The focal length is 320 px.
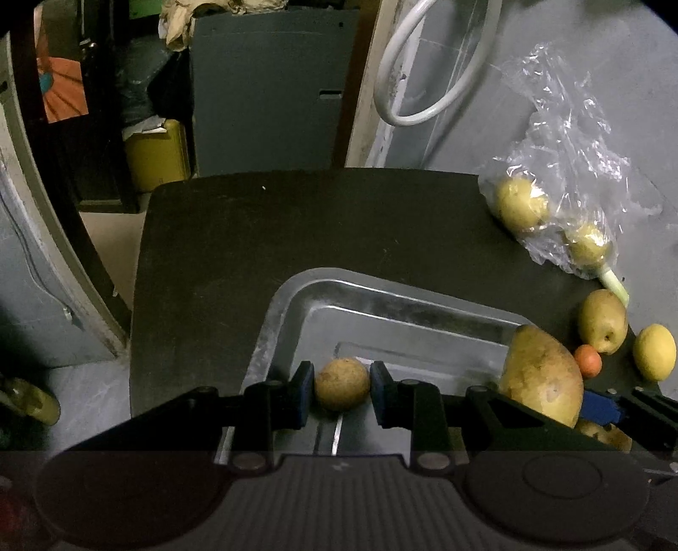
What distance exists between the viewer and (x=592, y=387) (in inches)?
7.86

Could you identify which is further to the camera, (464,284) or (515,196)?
(515,196)

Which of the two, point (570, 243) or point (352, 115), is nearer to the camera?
point (570, 243)

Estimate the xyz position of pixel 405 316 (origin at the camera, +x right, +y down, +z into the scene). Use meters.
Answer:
(0.041, 0.015, 0.204)

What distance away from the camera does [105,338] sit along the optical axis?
752 mm

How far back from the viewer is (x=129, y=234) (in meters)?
1.13

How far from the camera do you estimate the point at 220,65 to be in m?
0.62

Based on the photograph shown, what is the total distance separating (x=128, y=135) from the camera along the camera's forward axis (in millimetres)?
975

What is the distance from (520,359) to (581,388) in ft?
0.13

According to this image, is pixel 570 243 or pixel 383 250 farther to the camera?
pixel 570 243

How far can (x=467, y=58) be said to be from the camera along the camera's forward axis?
0.39m

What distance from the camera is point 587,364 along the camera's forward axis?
7.36 inches

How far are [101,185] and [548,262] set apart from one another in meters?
1.59

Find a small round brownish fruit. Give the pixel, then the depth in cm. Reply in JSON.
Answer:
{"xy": [342, 384], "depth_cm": 14.6}

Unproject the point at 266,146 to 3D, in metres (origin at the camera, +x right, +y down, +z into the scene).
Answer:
(-0.238, -0.460, 0.884)

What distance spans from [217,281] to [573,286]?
0.34 meters

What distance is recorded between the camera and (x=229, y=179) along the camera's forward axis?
0.27m

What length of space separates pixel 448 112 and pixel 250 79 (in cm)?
55.0
